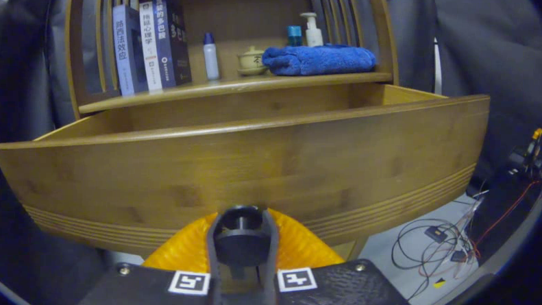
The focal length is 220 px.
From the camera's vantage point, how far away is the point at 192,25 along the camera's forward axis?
519 millimetres

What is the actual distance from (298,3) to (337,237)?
0.704 meters

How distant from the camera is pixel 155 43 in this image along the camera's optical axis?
1.292ft

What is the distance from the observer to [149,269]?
0.069 metres

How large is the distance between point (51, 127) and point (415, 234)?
155.3 centimetres

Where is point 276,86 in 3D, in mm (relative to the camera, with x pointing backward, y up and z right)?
(-307, 106, 9)

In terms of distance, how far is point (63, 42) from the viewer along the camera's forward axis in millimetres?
383

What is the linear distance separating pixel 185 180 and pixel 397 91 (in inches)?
12.29

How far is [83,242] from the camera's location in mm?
149

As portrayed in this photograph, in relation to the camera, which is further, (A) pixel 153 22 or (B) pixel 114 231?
(A) pixel 153 22

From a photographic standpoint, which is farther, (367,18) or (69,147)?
(367,18)

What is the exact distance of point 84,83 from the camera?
0.272 meters

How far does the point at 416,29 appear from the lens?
2.185ft

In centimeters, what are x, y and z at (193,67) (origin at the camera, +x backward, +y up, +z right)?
(-57.4, 27.8, -22.0)

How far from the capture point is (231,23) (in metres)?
0.538

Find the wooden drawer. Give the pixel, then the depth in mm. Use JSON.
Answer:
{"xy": [244, 166], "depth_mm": 131}

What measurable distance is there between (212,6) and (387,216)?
695mm

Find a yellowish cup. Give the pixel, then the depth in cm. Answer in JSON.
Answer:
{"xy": [252, 61], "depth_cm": 48.8}

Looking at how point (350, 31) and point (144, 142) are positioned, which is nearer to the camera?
point (144, 142)

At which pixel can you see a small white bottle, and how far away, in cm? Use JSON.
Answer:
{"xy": [211, 57], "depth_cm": 48.4}

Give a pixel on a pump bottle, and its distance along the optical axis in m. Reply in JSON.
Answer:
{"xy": [312, 29], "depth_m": 0.503}

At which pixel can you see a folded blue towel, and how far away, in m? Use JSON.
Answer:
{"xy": [320, 59], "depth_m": 0.323}
